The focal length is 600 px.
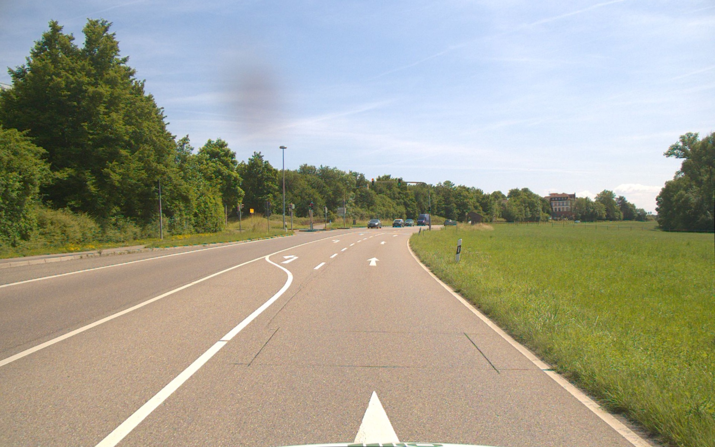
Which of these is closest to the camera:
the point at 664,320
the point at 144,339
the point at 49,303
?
the point at 144,339

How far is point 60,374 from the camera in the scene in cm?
587

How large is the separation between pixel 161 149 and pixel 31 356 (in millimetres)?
37278

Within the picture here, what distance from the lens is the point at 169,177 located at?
42456mm

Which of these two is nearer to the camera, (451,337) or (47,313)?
(451,337)

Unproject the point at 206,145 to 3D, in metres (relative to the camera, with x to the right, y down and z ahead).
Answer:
(-17.61, -7.94, 67.37)

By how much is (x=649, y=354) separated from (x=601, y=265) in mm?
13167

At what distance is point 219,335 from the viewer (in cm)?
803

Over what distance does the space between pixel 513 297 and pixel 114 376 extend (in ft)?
22.8

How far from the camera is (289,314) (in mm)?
9886

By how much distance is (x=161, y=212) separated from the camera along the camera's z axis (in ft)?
153

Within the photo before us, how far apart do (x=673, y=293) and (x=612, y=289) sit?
51.5 inches

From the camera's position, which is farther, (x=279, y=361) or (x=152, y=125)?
(x=152, y=125)

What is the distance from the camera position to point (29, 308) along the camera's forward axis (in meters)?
10.1

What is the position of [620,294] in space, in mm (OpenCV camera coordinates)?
(5416, 1490, 12682)

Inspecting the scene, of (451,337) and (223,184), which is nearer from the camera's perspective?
(451,337)

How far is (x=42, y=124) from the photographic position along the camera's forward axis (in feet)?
124

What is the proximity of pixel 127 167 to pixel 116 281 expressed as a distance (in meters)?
23.3

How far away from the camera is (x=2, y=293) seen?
12.1m

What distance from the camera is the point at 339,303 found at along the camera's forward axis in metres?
11.4

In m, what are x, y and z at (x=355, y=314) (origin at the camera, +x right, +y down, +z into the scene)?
(-0.14, 1.53, 10.12)

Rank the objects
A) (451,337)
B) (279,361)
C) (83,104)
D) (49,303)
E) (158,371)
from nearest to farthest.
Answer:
(158,371), (279,361), (451,337), (49,303), (83,104)

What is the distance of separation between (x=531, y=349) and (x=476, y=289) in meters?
4.86
